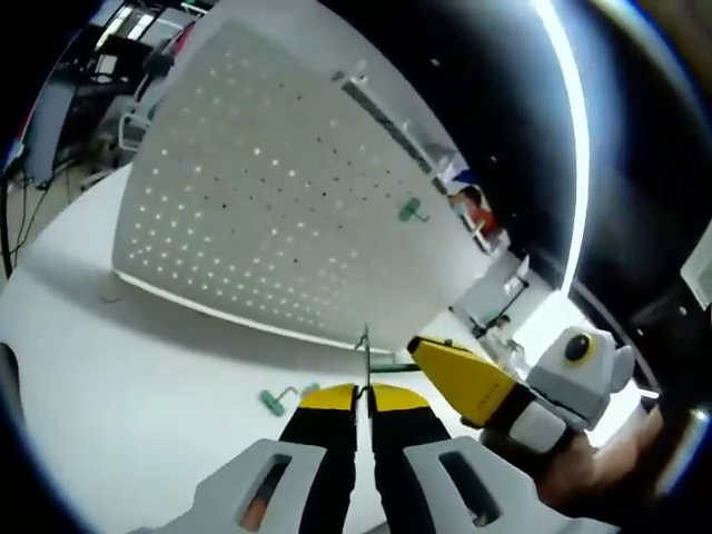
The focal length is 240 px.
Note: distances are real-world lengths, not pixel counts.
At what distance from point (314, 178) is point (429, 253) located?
26.9 cm

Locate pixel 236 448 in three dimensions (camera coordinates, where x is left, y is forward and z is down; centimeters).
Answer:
(14.6, 19.3, 20.8)

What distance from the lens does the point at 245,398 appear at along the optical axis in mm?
262

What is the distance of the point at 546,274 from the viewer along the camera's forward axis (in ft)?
13.692

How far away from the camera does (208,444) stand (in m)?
0.172

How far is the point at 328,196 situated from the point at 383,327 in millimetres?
350

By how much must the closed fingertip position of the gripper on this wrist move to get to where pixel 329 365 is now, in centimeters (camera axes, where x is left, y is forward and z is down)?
(5.8, 32.3, 13.6)

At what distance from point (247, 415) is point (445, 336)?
1.180 metres

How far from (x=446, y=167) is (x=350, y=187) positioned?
9.502ft

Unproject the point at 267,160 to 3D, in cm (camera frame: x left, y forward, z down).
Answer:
(10.6, 23.5, -12.8)

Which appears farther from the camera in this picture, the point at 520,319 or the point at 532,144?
the point at 520,319

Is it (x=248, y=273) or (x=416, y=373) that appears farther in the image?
(x=416, y=373)

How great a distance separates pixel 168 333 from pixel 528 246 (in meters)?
5.426

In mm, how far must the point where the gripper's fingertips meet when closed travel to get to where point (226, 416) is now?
230

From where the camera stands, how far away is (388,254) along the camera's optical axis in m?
0.401

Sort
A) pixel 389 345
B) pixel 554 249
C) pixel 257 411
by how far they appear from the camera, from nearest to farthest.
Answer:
pixel 257 411
pixel 389 345
pixel 554 249

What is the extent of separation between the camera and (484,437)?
3.62 inches

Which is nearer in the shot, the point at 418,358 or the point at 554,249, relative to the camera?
the point at 418,358

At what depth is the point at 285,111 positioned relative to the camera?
8.14 inches

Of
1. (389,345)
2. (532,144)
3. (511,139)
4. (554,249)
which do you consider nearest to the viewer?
(389,345)

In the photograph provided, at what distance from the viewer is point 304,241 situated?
0.324 m

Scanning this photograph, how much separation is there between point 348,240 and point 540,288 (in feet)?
18.617

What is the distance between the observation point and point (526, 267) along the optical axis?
1.884 meters

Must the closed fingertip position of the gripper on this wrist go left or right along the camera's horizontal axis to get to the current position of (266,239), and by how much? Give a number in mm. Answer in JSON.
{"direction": "left", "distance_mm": 122}

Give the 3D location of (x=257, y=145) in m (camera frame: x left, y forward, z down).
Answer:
(0.114, 0.219, -0.141)

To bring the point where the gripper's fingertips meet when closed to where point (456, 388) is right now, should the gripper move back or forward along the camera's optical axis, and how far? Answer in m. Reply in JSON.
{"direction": "back", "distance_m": 0.041}

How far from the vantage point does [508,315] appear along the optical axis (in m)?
4.480
